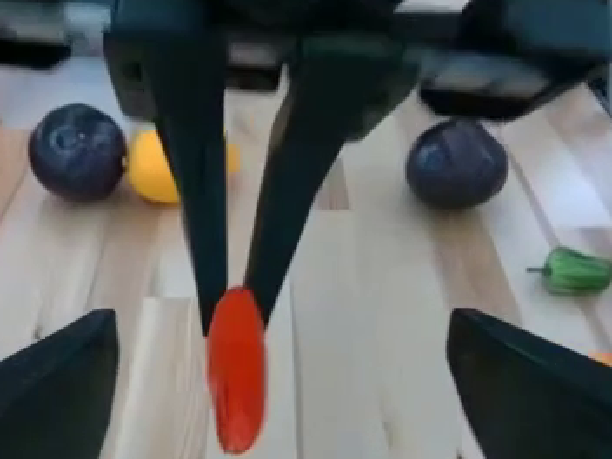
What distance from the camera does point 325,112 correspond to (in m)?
0.148

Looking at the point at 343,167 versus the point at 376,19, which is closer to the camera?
the point at 376,19

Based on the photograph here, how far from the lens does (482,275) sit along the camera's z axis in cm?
36.3

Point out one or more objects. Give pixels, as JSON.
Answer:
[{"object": "lemon", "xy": [160, 169]}]

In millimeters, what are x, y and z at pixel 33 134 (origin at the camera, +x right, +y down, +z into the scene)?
(-185, -65, 363)

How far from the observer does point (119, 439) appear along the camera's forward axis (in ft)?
0.869

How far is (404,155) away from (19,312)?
299 mm

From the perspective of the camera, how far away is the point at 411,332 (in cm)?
32.7

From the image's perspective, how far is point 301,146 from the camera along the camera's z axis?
0.150m

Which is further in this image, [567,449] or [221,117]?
[221,117]

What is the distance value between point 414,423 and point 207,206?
19.3 centimetres

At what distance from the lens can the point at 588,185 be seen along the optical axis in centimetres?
43.7

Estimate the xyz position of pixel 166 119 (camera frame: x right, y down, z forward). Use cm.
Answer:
(-3.6, -2.8, 14.1)

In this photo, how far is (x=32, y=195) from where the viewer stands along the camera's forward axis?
0.389 m

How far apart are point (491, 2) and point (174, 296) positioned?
0.240 metres

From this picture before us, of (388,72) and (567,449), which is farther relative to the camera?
(388,72)

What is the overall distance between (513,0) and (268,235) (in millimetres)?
86

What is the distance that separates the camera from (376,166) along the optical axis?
1.436 ft
